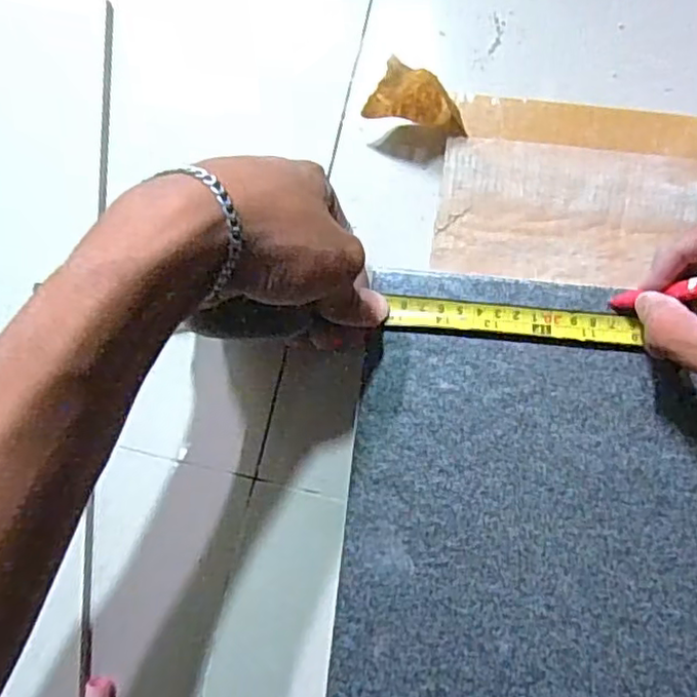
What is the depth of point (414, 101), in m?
0.346
